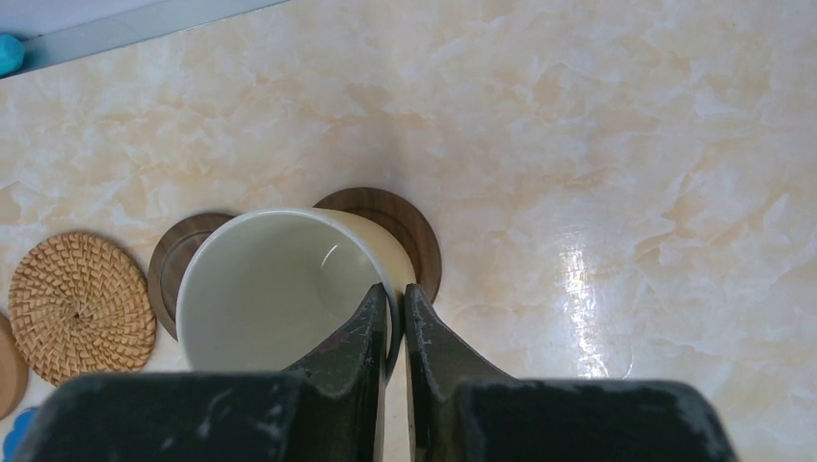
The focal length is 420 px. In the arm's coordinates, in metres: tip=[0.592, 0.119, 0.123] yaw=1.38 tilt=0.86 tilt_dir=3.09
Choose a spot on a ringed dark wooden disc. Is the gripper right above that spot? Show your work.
Ringed dark wooden disc: pixel (376, 204)
Where the gripper would land: (424, 267)
Gap right in the picture ~ -0.028 m
Gap up in the picture ~ 0.035 m
Picture right, in the arm's axes = (cos(yaw), sin(yaw)) = (cos(1.38), sin(1.38)) = (0.190, 0.982)
Picture up, in the arm's axes = (-sin(yaw), cos(yaw)) = (-0.982, 0.190)
Move = gap right * picture right + gap up * picture up = -0.028 * (0.190, 0.982) + 0.035 * (-0.982, 0.190) = (-0.040, -0.021) m
Goal = tip + move = (0.592, 0.119) + (-0.040, -0.021) = (0.552, 0.098) m
Distance to move = sqrt((-0.040)**2 + (-0.021)**2) = 0.045 m
Lined up (within 0.02 m)? 0.045 >= 0.02, so no
